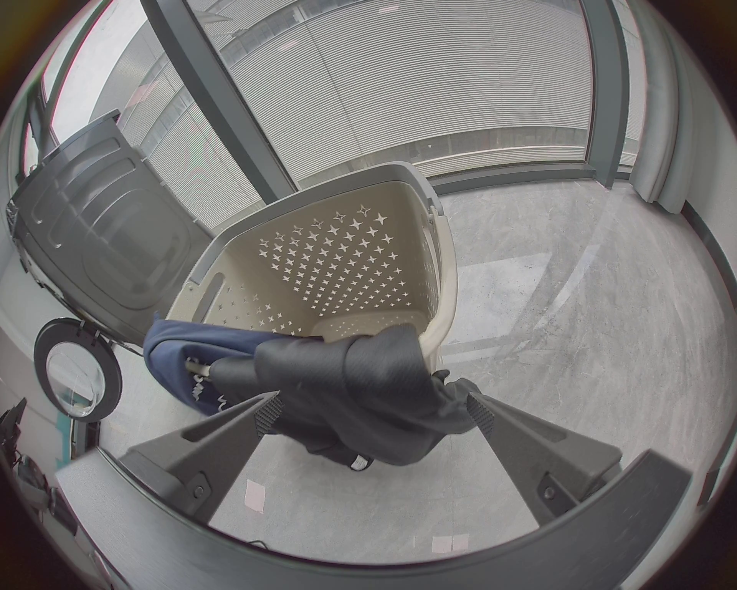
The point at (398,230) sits 301 millimetres from the camera.
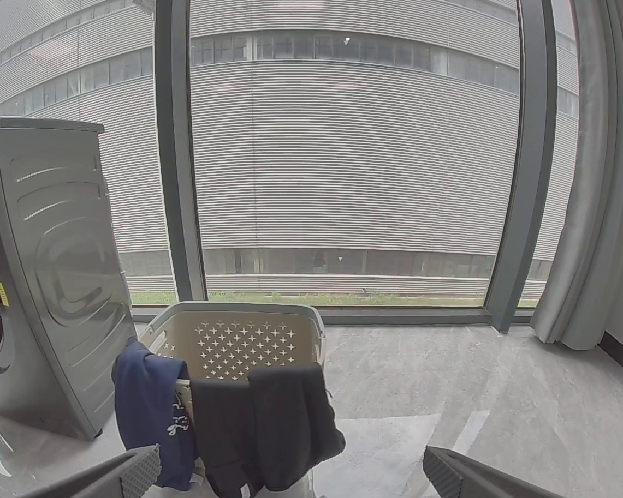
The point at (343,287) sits 1321 millimetres from the camera.
